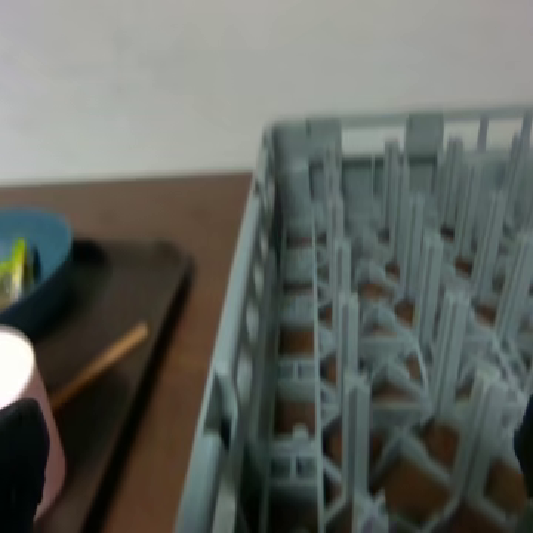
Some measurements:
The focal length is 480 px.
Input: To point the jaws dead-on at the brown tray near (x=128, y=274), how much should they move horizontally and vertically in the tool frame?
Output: 13.4 centimeters left / 11.8 centimeters down
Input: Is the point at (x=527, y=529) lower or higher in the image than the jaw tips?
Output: lower
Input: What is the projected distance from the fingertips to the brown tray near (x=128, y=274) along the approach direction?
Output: 32.0 centimeters
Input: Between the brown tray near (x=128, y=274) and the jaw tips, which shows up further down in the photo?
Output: the jaw tips
